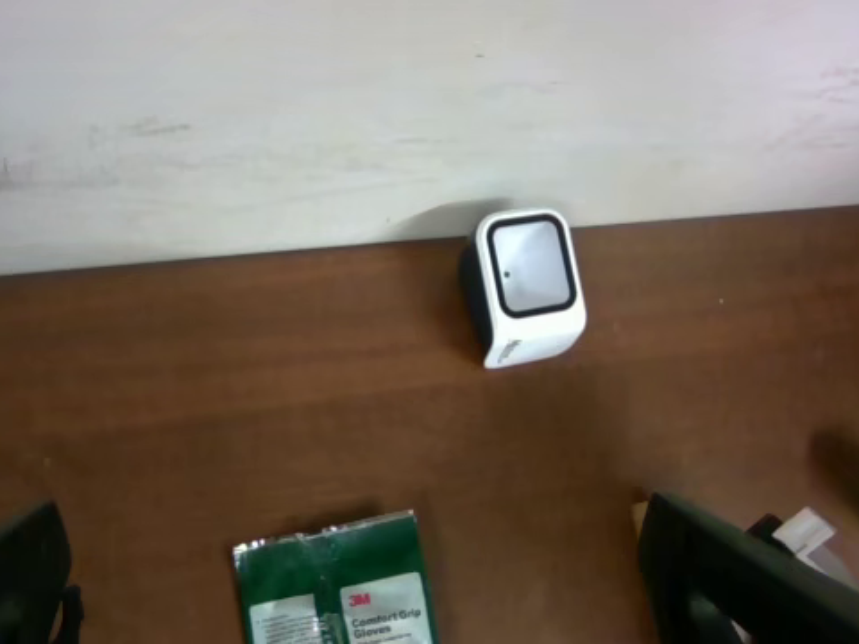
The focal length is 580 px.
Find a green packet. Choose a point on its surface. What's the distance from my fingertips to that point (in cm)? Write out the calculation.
Where the fingertips would meet: pixel (354, 530), depth ≈ 9.5 cm
Green packet: pixel (333, 582), depth ≈ 43.8 cm
Ahead = object depth − fingertip depth = 43.8 − 9.5 = 34.3 cm
Right of the fingertips ≈ -1.9 cm
Down from the fingertips ≈ 16.1 cm
Distance = √(ahead² + right² + down²) = √(34.3² + (-1.9)² + 16.1²) = 37.9 cm
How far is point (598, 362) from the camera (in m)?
0.557
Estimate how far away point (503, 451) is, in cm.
51.0
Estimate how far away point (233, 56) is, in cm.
34.2
